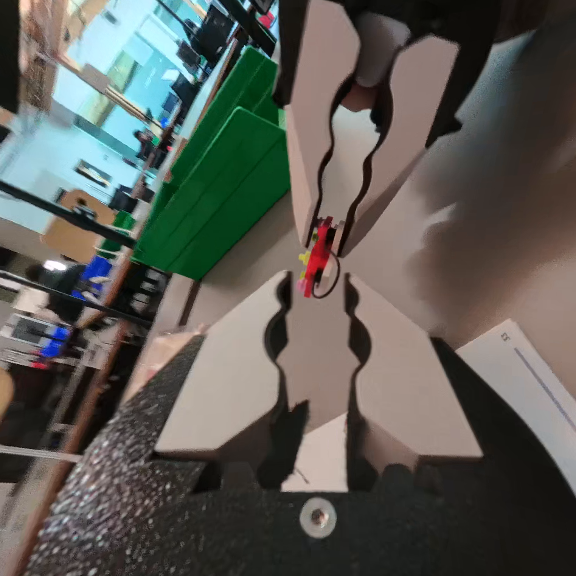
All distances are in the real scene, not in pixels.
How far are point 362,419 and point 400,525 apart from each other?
2.3 centimetres

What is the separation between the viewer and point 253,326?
99 millimetres

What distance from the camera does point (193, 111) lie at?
269.0 centimetres

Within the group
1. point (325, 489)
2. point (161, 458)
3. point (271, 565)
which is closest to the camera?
point (271, 565)

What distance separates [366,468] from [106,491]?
0.451ft

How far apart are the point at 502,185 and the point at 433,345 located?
0.136m

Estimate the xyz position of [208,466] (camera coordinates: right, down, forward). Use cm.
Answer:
(-1.6, 3.7, 6.2)

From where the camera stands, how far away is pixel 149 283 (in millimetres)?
4582

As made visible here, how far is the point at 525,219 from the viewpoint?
14.9 centimetres

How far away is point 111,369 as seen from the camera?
5.141ft

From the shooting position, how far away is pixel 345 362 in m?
0.202

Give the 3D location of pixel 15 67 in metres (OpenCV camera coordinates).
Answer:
(-0.386, -0.313, 0.498)

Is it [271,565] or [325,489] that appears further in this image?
[325,489]

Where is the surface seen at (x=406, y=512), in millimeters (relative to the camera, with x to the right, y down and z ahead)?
(20, 37, 46)

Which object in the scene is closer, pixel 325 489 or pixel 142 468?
pixel 142 468

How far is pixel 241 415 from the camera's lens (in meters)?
0.070

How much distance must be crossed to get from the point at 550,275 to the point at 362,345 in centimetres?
10.4

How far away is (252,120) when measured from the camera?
324mm

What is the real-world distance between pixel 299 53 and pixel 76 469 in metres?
0.162

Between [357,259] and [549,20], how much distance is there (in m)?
0.187

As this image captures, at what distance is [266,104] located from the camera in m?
0.497

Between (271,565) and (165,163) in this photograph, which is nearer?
(271,565)

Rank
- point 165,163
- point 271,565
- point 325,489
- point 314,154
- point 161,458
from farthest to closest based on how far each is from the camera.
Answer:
point 165,163 > point 325,489 > point 314,154 > point 161,458 > point 271,565
